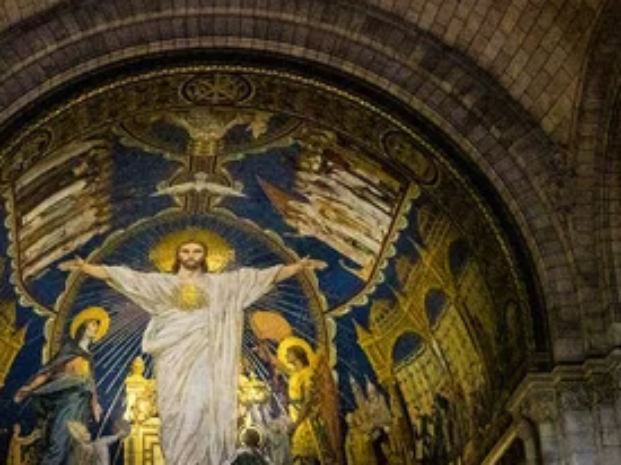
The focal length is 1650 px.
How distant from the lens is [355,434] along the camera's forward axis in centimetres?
2497

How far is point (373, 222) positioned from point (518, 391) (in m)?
3.76

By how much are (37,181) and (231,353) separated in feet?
17.5

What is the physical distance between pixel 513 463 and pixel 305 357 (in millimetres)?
5294

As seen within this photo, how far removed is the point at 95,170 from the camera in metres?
21.5

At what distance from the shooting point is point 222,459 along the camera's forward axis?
2538 cm

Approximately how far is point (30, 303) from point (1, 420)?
6.06ft

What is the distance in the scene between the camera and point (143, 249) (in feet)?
77.9

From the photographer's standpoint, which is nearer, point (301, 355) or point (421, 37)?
point (421, 37)

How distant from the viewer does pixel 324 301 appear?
24.1 meters

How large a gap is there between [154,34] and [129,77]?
0.60 meters

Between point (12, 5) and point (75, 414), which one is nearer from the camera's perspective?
point (12, 5)

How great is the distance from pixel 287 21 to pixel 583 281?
458 cm

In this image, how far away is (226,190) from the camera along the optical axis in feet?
74.8

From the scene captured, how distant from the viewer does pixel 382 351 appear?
78.9 feet

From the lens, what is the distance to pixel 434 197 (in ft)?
67.8

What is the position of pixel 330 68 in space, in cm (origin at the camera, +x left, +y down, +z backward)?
(-24, -194, -1969)

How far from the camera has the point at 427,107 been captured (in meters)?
19.5

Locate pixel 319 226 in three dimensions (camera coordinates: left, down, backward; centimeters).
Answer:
(-12, -8, -2298)

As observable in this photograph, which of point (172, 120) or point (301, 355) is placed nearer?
point (172, 120)

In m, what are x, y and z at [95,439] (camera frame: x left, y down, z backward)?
(3.27, 3.15, -24.92)
